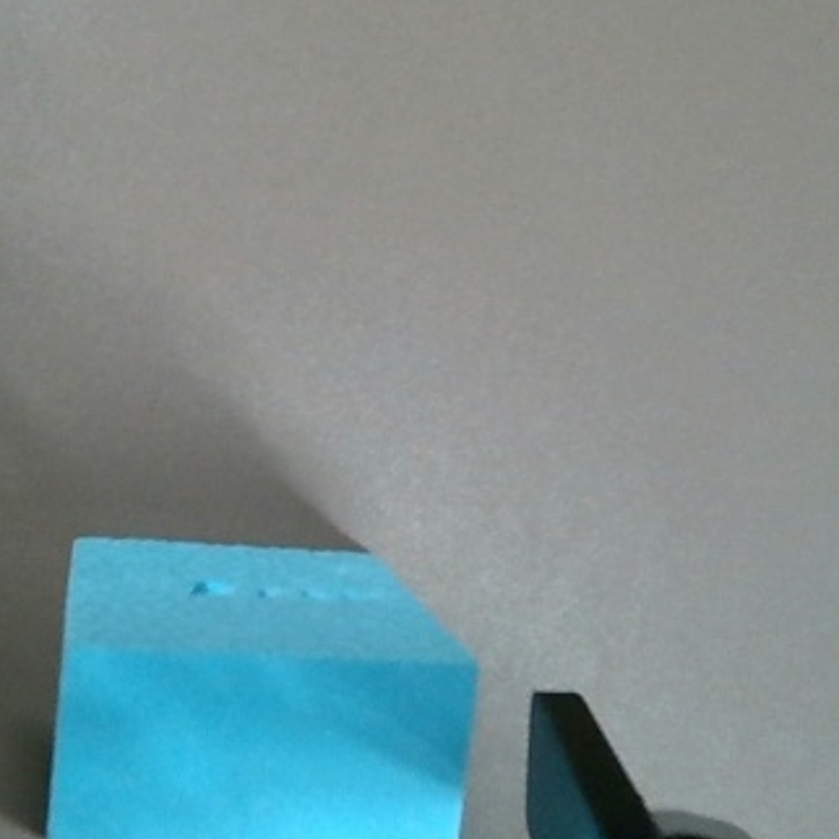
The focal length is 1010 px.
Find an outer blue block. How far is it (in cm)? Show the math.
Location: (269, 707)
Edges: (54, 751), (462, 785)
Span in the image = sqrt((462 - 54)^2 + (785 - 751)^2) = 409 px
True span: about 5.3 cm
Distance = focal length * true span / span in the image = 1010 * 5.3 / 409 = 13.1 cm
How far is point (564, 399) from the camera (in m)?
0.204
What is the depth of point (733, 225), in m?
0.208
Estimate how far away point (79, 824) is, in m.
0.126
